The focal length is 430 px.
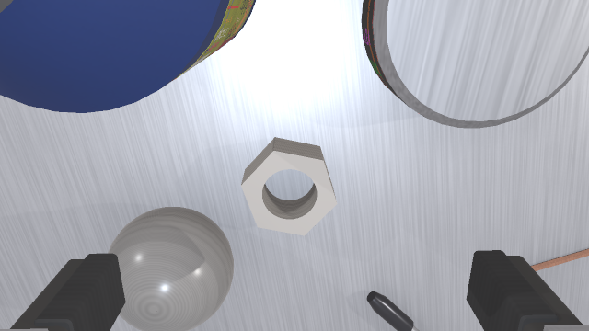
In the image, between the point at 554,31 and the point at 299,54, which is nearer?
the point at 554,31

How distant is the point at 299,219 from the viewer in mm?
198

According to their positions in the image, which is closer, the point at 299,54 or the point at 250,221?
the point at 299,54

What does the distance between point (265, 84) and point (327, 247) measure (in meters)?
0.092

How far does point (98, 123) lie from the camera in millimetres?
202

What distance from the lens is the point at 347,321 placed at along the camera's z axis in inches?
9.65

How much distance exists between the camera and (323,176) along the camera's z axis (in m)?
0.191

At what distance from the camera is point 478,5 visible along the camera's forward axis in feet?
0.502

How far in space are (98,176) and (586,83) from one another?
9.27 inches

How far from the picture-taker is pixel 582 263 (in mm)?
234

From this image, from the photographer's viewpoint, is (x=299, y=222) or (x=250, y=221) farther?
(x=250, y=221)

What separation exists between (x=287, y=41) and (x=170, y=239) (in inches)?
3.87

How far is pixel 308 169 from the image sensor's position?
19.0cm

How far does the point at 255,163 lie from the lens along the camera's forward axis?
0.657ft

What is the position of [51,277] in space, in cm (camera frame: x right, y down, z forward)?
(-13.0, 6.0, 23.1)

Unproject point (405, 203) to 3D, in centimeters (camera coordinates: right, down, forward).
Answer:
(5.6, 1.9, 21.9)

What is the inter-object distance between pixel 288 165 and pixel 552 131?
129 mm
